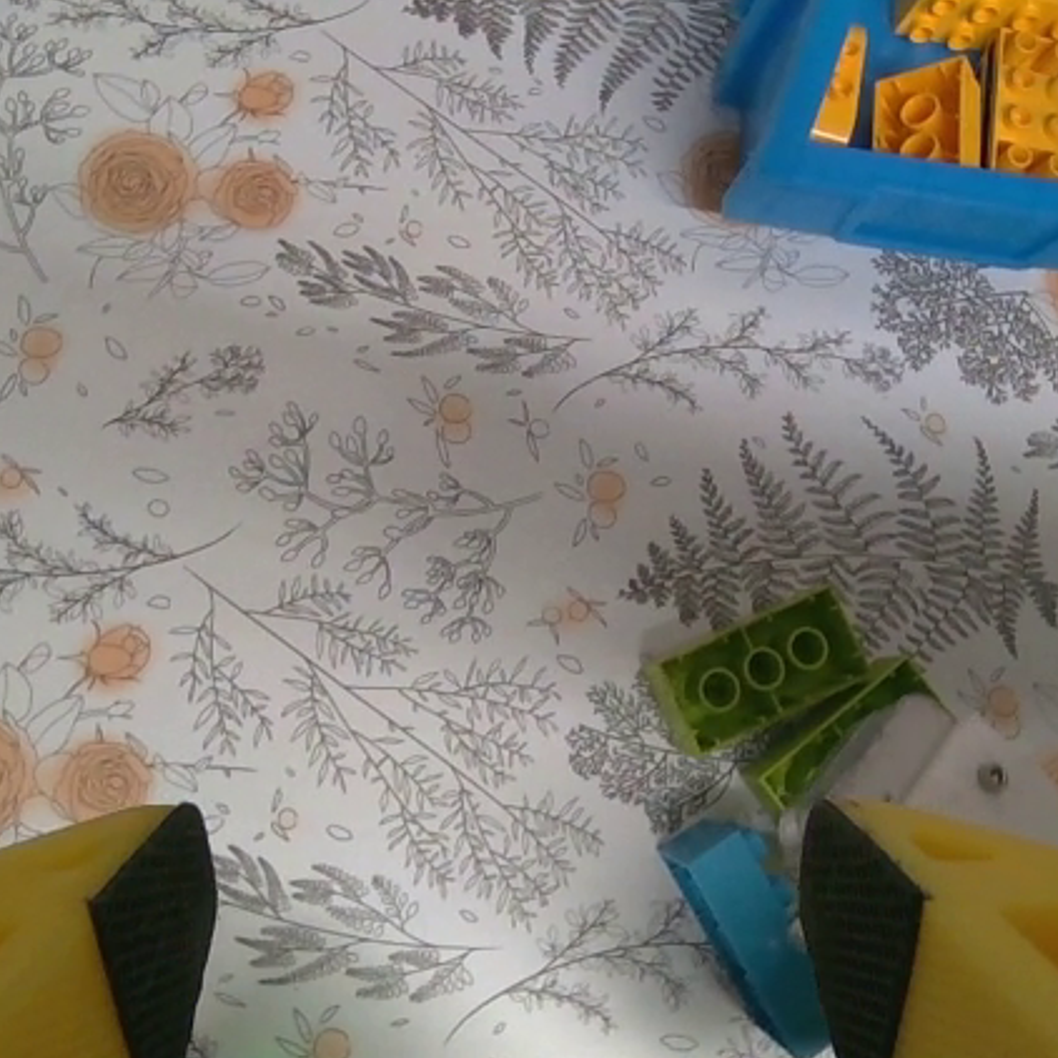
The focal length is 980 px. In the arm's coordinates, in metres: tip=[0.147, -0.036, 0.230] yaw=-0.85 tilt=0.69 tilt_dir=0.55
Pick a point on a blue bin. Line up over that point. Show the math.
Blue bin: pixel (984, 201)
Spot straight below the gripper: (405, 755)
Offset right in the picture ≈ 0.180 m
Offset up in the picture ≈ 0.169 m
Picture right, in the arm's axes = (cos(yaw), sin(yaw)) = (cos(-0.85), sin(-0.85)) = (0.660, -0.751)
Picture up, in the arm's axes = (-sin(yaw), cos(yaw)) = (0.751, 0.660)
Move = offset right · picture right + offset up · picture up = 0.180 · (0.660, -0.751) + 0.169 · (0.751, 0.660) = (0.246, -0.024) m
Goal = tip + move = (0.147, -0.036) + (0.246, -0.024) = (0.393, -0.060) m
Length of the move = √(0.246² + (-0.024)²) = 0.247 m
Lined up to begin with (within 0.02 m)? 0.247 ≥ 0.02, so no
